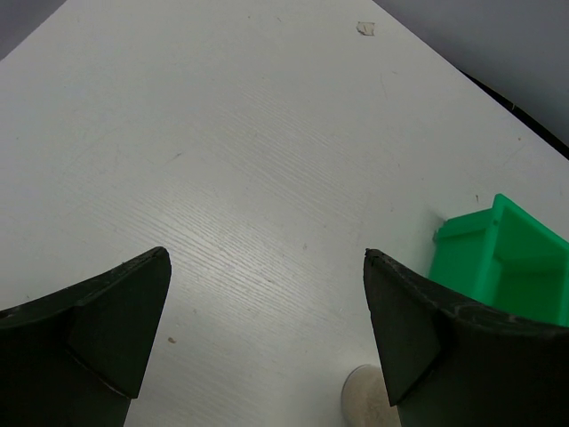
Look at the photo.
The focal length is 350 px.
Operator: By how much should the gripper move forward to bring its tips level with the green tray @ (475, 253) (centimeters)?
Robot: About 10.8 cm.
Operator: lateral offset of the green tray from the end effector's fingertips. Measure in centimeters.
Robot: Right 19.9 cm.
